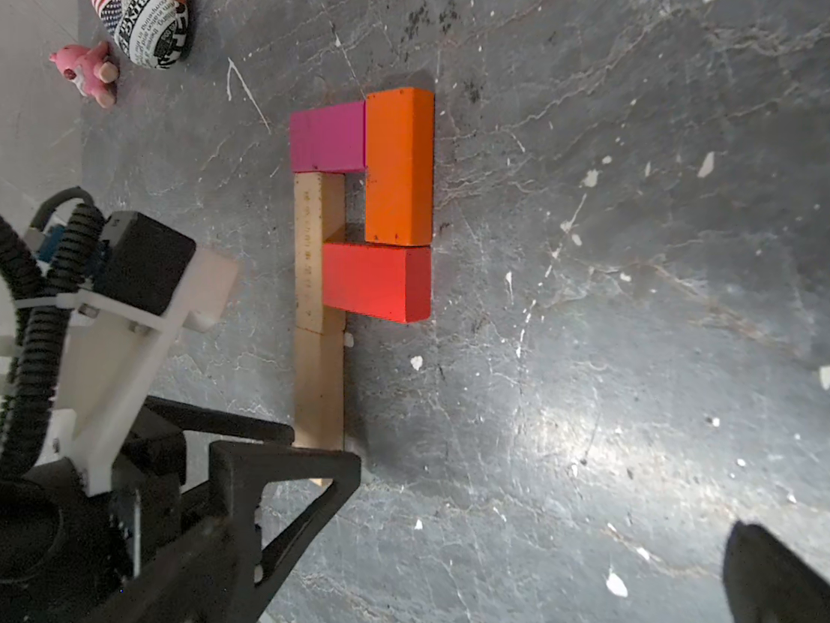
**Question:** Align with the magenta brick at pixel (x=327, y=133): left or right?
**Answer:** Left.

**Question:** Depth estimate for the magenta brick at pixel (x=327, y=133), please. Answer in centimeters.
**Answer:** 23.8cm.

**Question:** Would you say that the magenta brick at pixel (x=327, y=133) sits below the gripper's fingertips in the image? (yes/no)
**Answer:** No.

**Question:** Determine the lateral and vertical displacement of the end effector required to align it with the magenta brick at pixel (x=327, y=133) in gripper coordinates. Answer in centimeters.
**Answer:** Left: 7.8cm; up: 3.1cm.

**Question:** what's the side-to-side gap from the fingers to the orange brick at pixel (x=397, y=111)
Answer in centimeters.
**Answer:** Left: 3.9cm.

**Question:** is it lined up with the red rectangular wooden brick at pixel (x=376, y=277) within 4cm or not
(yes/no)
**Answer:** No.

